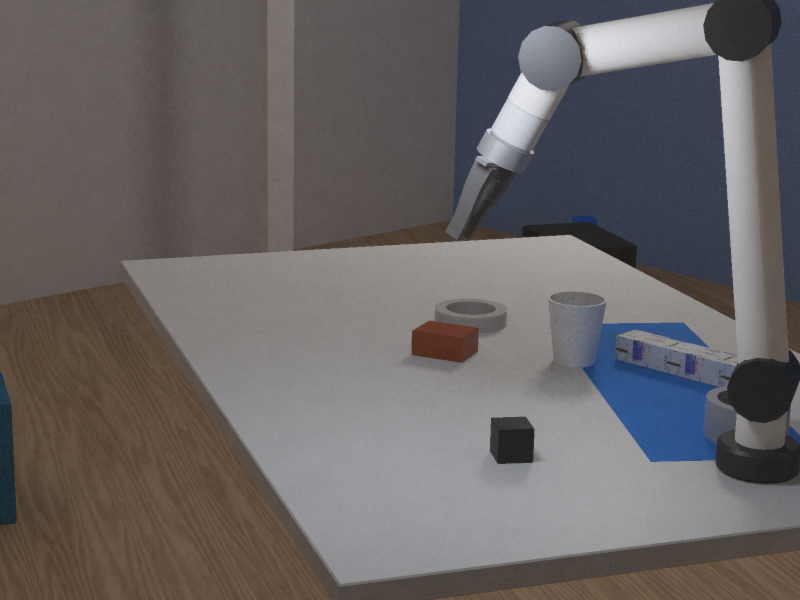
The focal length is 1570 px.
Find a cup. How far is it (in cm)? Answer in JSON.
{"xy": [575, 326], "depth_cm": 216.1}
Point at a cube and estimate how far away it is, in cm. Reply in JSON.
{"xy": [512, 440], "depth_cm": 181.8}
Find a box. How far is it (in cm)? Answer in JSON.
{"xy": [445, 341], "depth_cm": 219.8}
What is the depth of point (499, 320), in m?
2.352
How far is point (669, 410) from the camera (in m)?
2.018
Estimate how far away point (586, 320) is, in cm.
215.9
